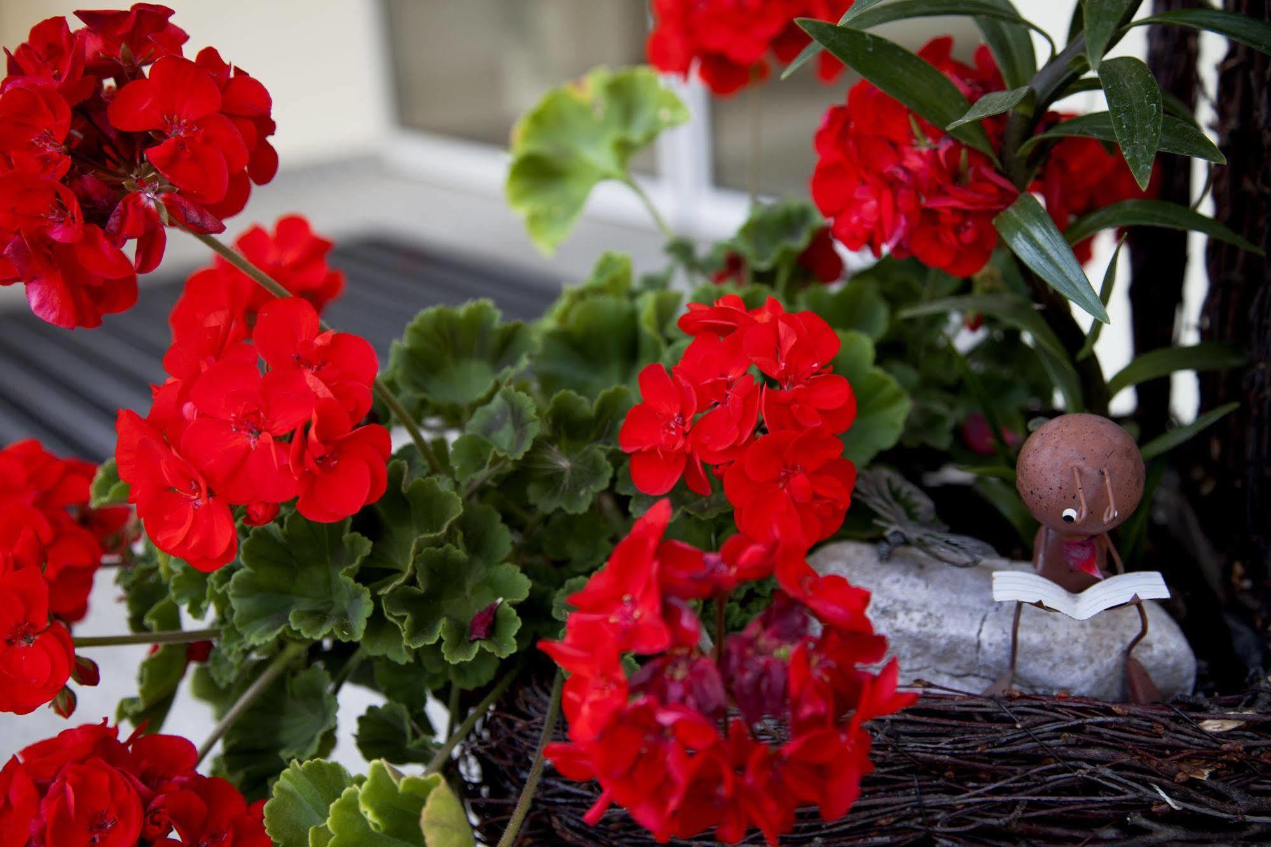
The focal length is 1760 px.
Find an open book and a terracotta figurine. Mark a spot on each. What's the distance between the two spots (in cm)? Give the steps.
Open book: pixel (1081, 600), depth ≈ 61.4 cm
Terracotta figurine: pixel (1081, 516), depth ≈ 60.3 cm
Gap across the image ≈ 3.0 cm
Depth gap = 61.4 − 60.3 = 1.1 cm
Straight-line distance = √(gap across the image² + depth gap²) = √(3.0² + 1.1²) = 3.2 cm
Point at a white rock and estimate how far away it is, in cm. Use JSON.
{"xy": [978, 629], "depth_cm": 66.6}
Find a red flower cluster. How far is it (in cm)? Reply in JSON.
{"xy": [698, 688], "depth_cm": 50.1}
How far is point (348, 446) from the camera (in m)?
0.594
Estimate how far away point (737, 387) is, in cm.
58.9
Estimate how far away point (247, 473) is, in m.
0.580
